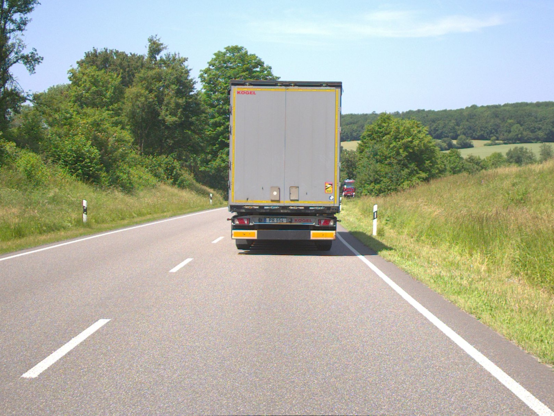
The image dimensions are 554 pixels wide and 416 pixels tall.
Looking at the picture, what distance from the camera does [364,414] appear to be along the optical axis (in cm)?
800

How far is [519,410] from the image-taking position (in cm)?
816

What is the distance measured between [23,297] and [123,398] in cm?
801

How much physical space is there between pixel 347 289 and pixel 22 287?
4913 millimetres

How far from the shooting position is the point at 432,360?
10683 mm

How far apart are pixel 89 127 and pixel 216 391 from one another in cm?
7230

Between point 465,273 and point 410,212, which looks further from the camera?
point 410,212

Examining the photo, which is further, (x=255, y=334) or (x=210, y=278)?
(x=210, y=278)

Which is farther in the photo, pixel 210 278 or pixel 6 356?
pixel 210 278

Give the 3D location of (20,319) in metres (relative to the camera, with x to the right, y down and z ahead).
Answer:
(-2.93, 1.26, 13.60)

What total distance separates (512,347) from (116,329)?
4186 mm

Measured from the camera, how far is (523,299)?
54.5 ft

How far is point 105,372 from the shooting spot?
972 centimetres

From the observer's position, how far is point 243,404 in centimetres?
843

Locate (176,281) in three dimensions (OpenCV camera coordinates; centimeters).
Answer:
(-162, 117, 1902)

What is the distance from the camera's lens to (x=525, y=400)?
8651 mm

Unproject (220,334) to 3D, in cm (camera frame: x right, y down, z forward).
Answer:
(-59, 131, 1248)

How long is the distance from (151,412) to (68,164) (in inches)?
2236

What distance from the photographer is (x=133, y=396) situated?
28.6 ft

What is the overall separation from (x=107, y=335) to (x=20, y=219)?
2403cm

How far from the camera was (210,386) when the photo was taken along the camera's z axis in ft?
29.7

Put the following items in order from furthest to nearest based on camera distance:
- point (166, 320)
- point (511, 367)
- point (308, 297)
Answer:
point (308, 297) > point (166, 320) > point (511, 367)

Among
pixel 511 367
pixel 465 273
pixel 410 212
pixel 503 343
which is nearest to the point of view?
pixel 511 367
